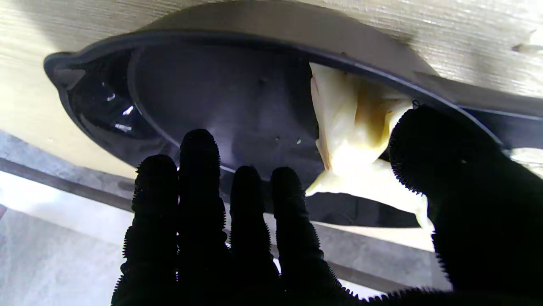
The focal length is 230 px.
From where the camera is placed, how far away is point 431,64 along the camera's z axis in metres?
0.083

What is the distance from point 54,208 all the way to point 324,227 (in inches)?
21.23

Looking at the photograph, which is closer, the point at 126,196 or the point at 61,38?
the point at 61,38

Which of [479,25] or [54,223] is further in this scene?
[54,223]

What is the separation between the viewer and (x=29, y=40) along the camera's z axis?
0.415 ft

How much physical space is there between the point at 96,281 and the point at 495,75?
1.830ft

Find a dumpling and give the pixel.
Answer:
(352, 123)

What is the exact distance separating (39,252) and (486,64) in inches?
24.97

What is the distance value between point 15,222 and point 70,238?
0.118 m

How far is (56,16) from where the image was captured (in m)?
0.104

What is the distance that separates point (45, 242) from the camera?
16.82 inches

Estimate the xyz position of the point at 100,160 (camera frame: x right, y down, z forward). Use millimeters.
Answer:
(-288, 12, 406)

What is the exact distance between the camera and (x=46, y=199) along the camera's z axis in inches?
18.05

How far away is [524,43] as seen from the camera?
0.223 feet

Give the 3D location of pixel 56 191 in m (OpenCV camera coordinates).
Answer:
(-0.423, 0.076, 0.466)

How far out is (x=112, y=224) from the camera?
1.462 feet

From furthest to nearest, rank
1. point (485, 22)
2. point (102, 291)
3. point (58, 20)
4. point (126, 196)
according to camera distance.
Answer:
point (126, 196)
point (102, 291)
point (58, 20)
point (485, 22)

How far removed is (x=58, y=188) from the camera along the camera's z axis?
18.46 inches
